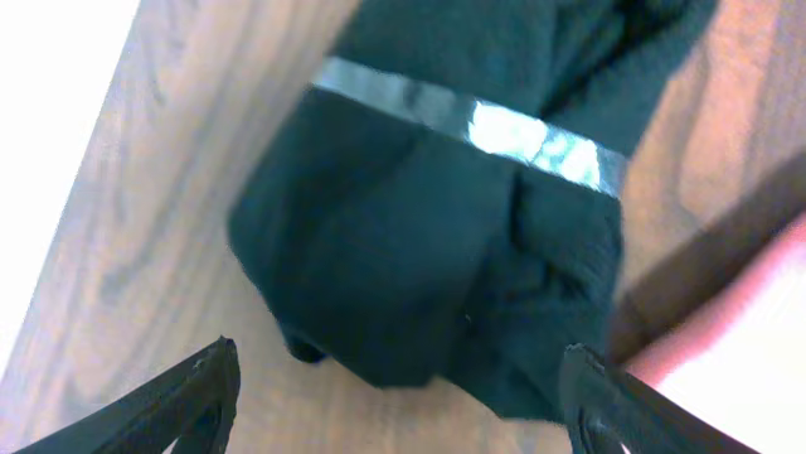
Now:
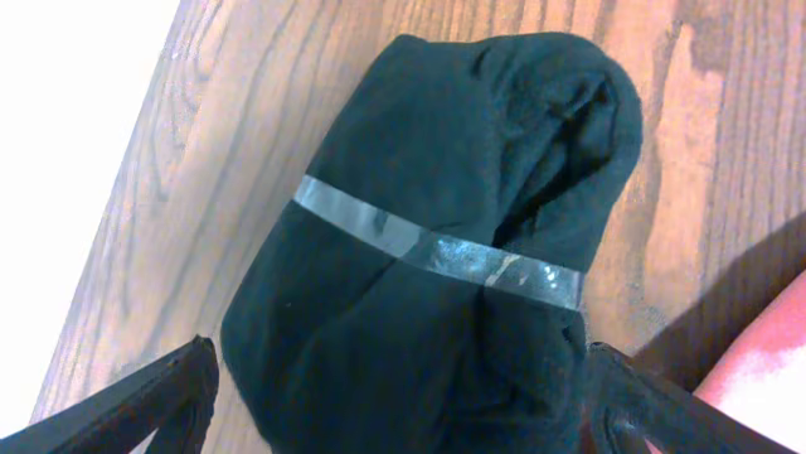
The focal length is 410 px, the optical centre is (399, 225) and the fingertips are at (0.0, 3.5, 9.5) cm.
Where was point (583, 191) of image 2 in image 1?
[647, 54]
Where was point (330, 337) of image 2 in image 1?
[349, 216]
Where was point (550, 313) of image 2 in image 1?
[591, 196]
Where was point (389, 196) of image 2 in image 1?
[425, 62]
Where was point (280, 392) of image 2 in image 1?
[295, 274]
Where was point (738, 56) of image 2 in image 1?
out of view
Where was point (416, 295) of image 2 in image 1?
[447, 169]
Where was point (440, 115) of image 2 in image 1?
out of view
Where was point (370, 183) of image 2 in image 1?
[404, 52]
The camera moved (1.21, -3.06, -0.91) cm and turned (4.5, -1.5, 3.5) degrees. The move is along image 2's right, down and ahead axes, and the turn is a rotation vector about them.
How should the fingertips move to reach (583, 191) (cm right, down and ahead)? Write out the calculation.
Match in image 1: (647, 54)
Lens distortion: small
Without the rotation = (647, 54) rotated by (-4.5, 1.5, -3.5) degrees = (644, 74)
Disparity in y = 74 - 191 = -117 px
Pixels from centre = 74 - 225 = -151 px
Depth = (focal length × move down - pixels from centre × move ahead) / disparity = (410 × (-3.06) - (-151) × (-0.91)) / (-117) = (-1254.6 - 137.41) / (-117) = -1392.01 / (-117) = 11.9 cm
Right of the camera = (x - centre x) × depth / focal length = (583 - 399) × 11.9 / 410 = 5.3 cm
Down from the camera = (y - centre y) × depth / focal length = (191 - 225) × 11.9 / 410 = -1.0 cm
From the fingertips = (right, down, depth) - fingertips = (5.3, -1.0, 11.9) - (0.0, 3.5, 9.5) = (5.3, -4.5, 2.4) cm
Is that point where the fingertips would close? no
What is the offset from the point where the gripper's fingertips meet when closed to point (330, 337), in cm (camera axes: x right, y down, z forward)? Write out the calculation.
Match in image 1: (349, 216)
Lens distortion: small
Without the rotation = (349, 216) rotated by (-4.5, 1.5, -3.5) degrees = (360, 251)
Disparity in y = 251 - 337 = -86 px
Pixels from centre = 251 - 225 = 26 px
Depth = (focal length × move down - pixels from centre × move ahead) / disparity = (410 × (-3.06) - 26 × (-0.91)) / (-86) = (-1254.6 - (-23.66)) / (-86) = -1230.94 / (-86) = 14.3 cm
Right of the camera = (x - centre x) × depth / focal length = (330 - 399) × 14.3 / 410 = -2.4 cm
Down from the camera = (y - centre y) × depth / focal length = (337 - 225) × 14.3 / 410 = 3.9 cm
From the fingertips = (right, down, depth) - fingertips = (-2.4, 3.9, 14.3) - (0.0, 3.5, 9.5) = (-2.4, 0.4, 4.8) cm
Is that point where the fingertips would close? no
